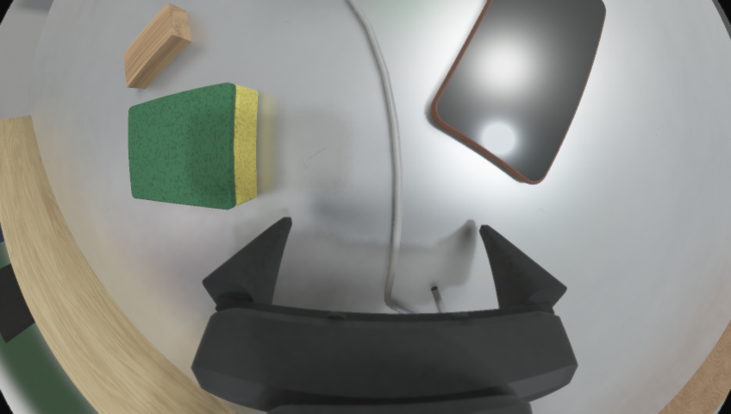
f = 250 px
[request] From the camera, how far is the sponge @ (195,147)?
[reply] approximately 10.1 cm
[request] What's the camera's distance to the spot at (350,138)?
[reply] approximately 11.9 cm
[request] What is the depth value of the spot at (418,285)?
[reply] approximately 13.4 cm
[request] What's the distance to the phone @ (521,81) from the camera position?
[reply] approximately 9.3 cm
